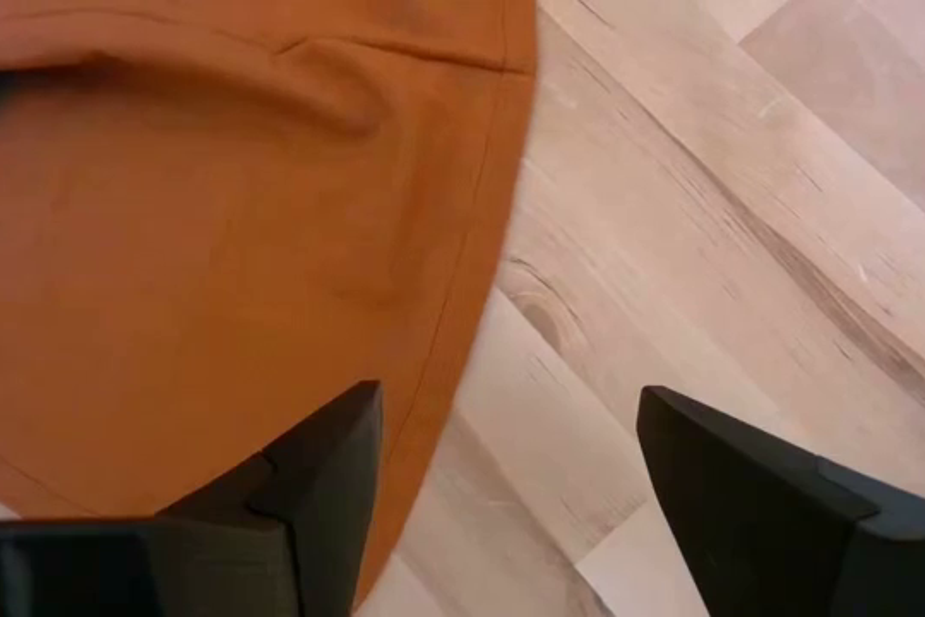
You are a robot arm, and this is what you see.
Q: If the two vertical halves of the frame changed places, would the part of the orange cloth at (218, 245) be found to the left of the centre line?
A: No
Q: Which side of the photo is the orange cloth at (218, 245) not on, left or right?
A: Right
